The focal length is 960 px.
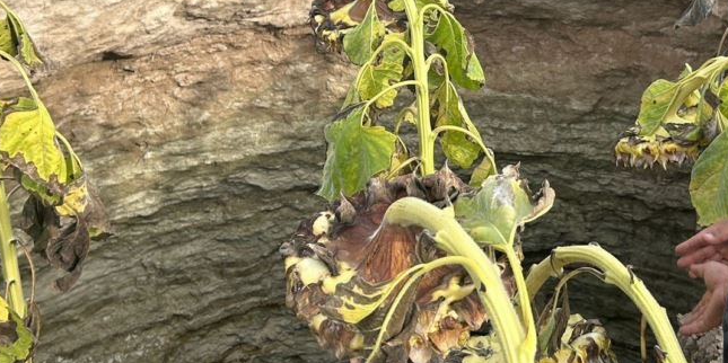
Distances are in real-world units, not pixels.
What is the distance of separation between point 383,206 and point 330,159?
145 centimetres

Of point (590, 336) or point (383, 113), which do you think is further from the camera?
point (383, 113)

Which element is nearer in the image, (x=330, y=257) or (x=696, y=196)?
(x=330, y=257)

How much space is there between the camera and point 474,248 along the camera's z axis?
1.24 m

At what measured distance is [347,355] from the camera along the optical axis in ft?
4.62

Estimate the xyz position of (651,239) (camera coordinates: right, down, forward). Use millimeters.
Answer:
(2115, 432, 6846)

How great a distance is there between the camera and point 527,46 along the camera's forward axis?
6887 millimetres

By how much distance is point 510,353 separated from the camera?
4.26 ft

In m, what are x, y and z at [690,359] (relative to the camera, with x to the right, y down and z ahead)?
(0.91, 0.50, 2.59)

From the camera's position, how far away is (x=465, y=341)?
1.53 meters

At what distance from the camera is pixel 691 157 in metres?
2.89

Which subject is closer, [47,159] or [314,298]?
[314,298]

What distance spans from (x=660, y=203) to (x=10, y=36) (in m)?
4.76

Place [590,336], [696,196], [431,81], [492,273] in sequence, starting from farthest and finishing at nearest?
[431,81] → [696,196] → [590,336] → [492,273]

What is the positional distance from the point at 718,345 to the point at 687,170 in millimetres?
3371

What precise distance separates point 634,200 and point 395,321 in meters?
5.73

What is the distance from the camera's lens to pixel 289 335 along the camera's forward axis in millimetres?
7474

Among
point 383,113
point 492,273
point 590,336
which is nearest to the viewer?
point 492,273

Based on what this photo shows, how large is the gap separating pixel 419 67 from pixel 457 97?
38 centimetres

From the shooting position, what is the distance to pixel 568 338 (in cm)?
224

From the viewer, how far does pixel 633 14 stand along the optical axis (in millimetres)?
6432

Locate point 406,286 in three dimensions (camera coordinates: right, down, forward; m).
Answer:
(0.06, 0.14, 1.31)

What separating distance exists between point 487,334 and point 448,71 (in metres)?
0.83
